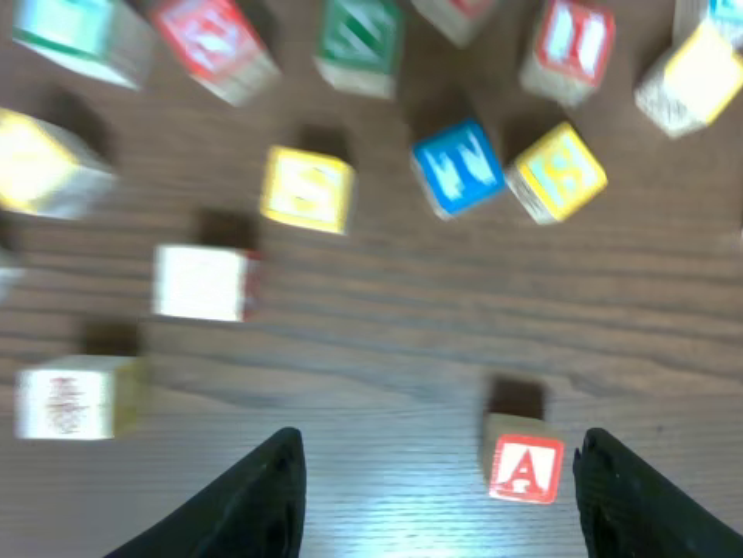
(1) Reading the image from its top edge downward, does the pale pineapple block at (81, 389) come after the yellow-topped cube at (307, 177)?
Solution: yes
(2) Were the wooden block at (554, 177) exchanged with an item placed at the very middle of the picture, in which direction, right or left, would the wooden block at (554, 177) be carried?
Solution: left
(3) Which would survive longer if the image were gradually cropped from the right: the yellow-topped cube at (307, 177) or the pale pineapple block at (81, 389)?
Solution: the pale pineapple block
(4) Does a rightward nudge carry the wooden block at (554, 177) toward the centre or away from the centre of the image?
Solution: away from the centre
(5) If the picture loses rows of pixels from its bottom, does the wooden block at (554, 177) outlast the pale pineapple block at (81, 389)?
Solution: yes
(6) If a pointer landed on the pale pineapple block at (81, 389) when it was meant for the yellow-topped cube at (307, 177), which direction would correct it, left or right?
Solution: right
